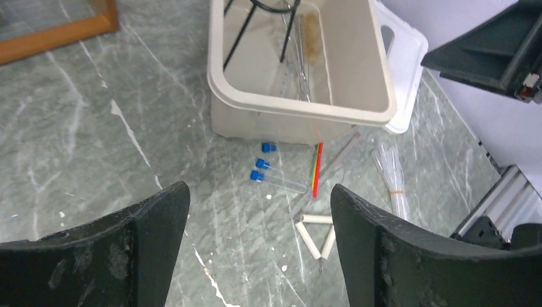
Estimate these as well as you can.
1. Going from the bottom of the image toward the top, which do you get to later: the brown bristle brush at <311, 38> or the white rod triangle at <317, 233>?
The brown bristle brush
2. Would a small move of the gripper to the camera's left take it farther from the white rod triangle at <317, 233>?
Yes
